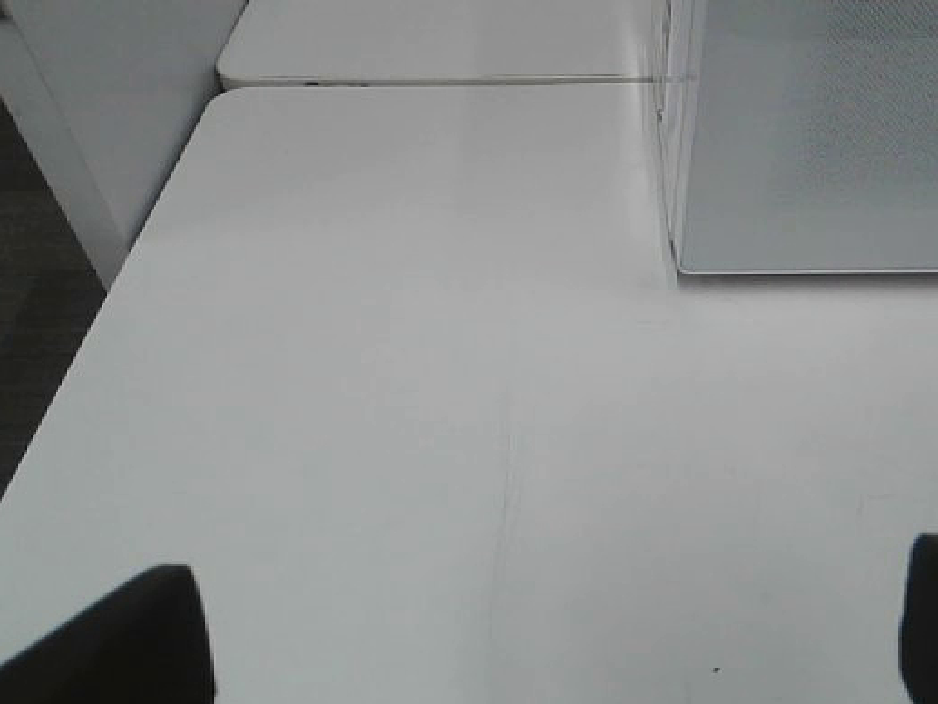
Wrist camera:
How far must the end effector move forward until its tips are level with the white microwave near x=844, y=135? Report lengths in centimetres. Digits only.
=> 37.8
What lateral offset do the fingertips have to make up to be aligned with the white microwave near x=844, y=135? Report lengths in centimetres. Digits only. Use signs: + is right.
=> 15.2
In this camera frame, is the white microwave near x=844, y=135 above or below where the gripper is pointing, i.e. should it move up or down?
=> up
